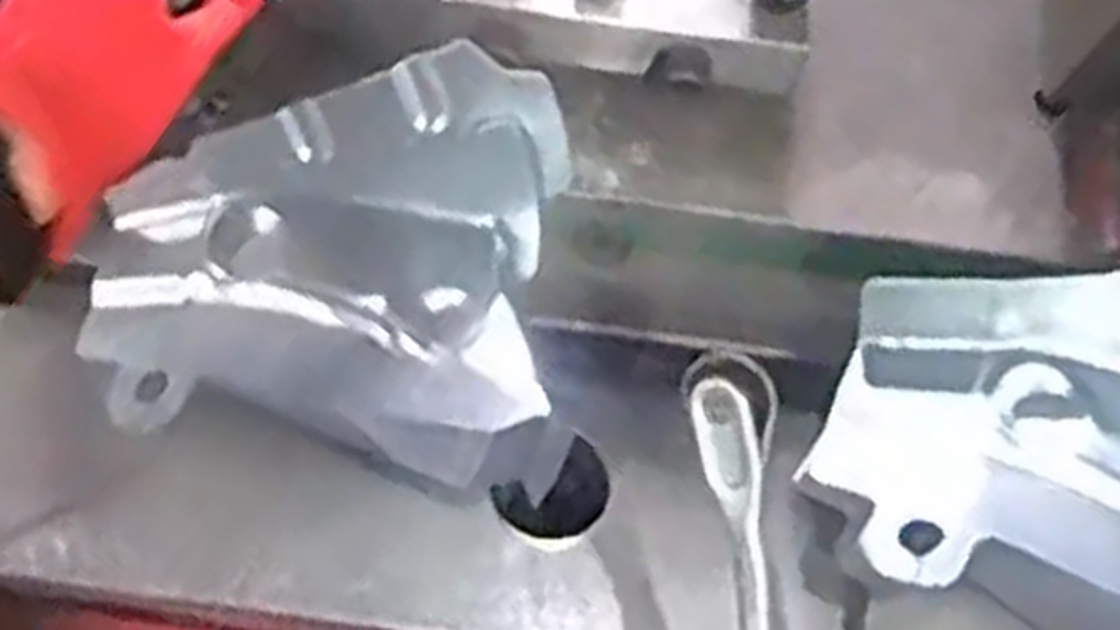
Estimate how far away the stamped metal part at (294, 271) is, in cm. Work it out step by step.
Opposite edges: (82, 258), (540, 258)
Actual size ≈ 18.6 cm
Size in the image = 540 - 82 = 458 px
Focal length ≈ 1480 px
Depth = focal length · actual size / size in the image = 1480 · 18.6 / 458 = 60.1 cm
